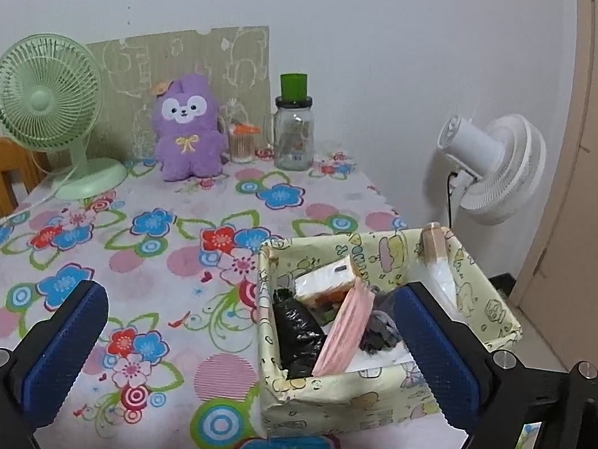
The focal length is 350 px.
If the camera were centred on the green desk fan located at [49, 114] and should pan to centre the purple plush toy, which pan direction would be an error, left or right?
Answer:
left
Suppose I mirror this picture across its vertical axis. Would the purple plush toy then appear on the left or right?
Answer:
right
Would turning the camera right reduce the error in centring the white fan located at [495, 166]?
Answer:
yes
